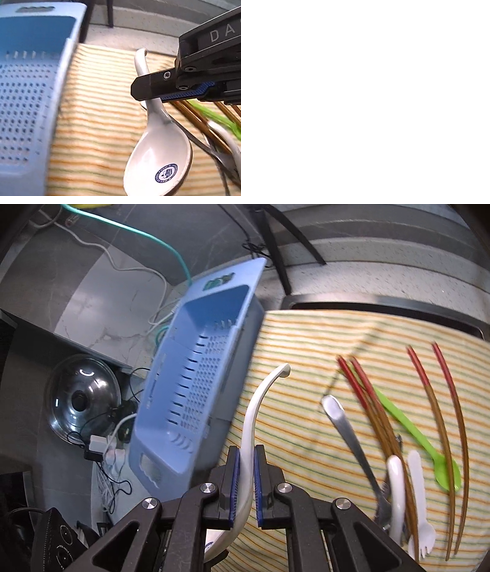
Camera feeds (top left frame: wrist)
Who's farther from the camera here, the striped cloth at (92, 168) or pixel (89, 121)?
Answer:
pixel (89, 121)
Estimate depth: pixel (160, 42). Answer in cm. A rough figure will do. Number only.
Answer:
48
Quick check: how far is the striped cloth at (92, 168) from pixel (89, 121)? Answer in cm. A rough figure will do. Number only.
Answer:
6
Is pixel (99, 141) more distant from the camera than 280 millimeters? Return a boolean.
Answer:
false
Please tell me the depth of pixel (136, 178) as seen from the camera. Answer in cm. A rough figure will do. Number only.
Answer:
11
